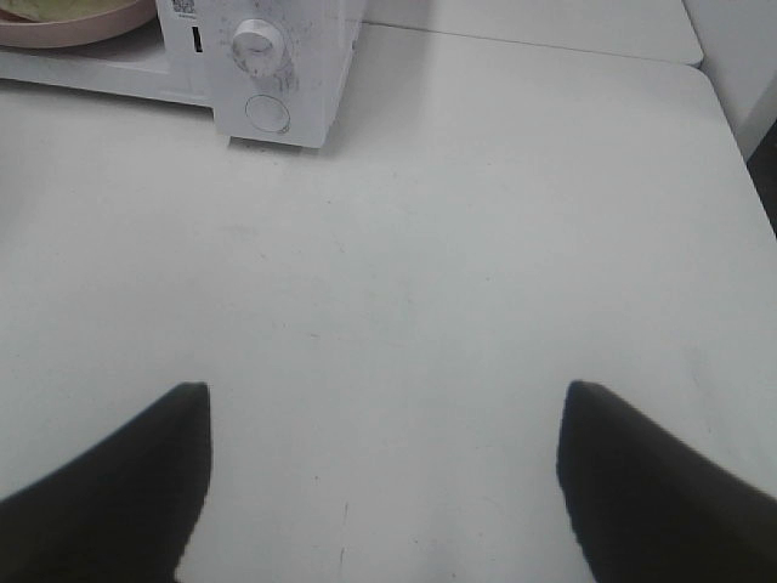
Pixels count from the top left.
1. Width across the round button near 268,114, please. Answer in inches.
around 1.4in
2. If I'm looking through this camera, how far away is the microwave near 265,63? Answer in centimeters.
around 44.1cm
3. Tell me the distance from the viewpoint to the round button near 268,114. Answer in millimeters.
around 496mm
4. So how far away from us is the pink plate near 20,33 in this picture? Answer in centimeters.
around 49.5cm
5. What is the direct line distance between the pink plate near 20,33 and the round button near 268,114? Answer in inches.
around 8.3in
